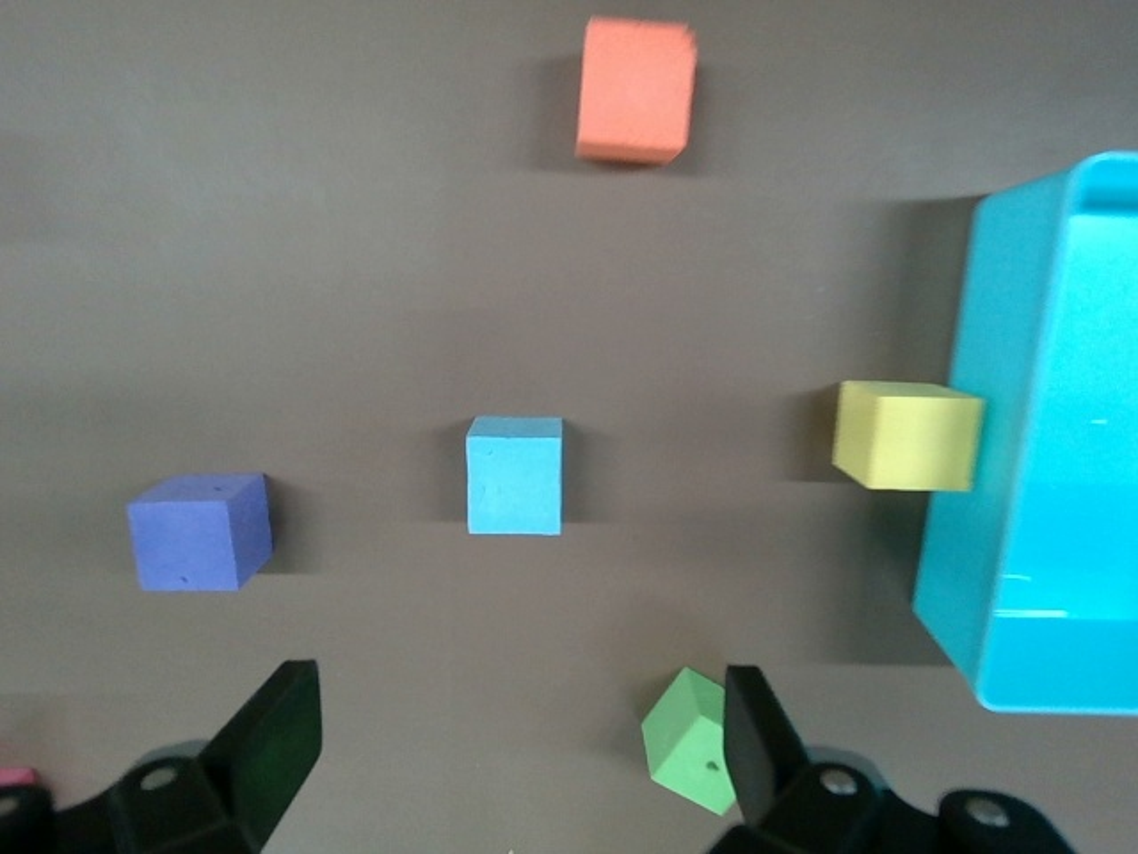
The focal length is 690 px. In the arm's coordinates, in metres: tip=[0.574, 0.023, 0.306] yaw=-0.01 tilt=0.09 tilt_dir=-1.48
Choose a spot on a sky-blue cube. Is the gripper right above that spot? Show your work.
Sky-blue cube: at (511, 452)
Going straight down, the gripper lands at: (547, 439)
Error right in the picture ≈ -0.022 m
Error up in the picture ≈ -0.008 m
Picture right, in the arm's axes = (cos(yaw), sin(yaw)) = (cos(-0.01), sin(-0.01)) = (1.000, -0.010)
Picture up, in the arm's axes = (-sin(yaw), cos(yaw)) = (0.010, 1.000)
Move = error right · picture right + error up · picture up = -0.022 · (1.000, -0.010) + (-0.008) · (0.010, 1.000) = (-0.022, -0.008) m
New position = tip + move = (0.574, 0.023) + (-0.022, -0.008) = (0.552, 0.015) m
Distance to move = √((-0.022)² + (-0.008)²) = 0.023 m
Lined up (within 0.02 m)? 0.023 ≥ 0.02, so no
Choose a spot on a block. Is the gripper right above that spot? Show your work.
Block: at (637, 63)
Going straight down, the gripper lands at: (547, 439)
Error right in the picture ≈ 0.052 m
Error up in the picture ≈ 0.210 m
Picture right, in the arm's axes = (cos(yaw), sin(yaw)) = (cos(-0.01), sin(-0.01)) = (1.000, -0.010)
Picture up, in the arm's axes = (-sin(yaw), cos(yaw)) = (0.010, 1.000)
Move = error right · picture right + error up · picture up = 0.052 · (1.000, -0.010) + 0.210 · (0.010, 1.000) = (0.054, 0.209) m
New position = tip + move = (0.574, 0.023) + (0.054, 0.209) = (0.628, 0.232) m
Distance to move = √(0.054² + 0.209²) = 0.216 m
Lined up (within 0.02 m)? 0.216 ≥ 0.02, so no
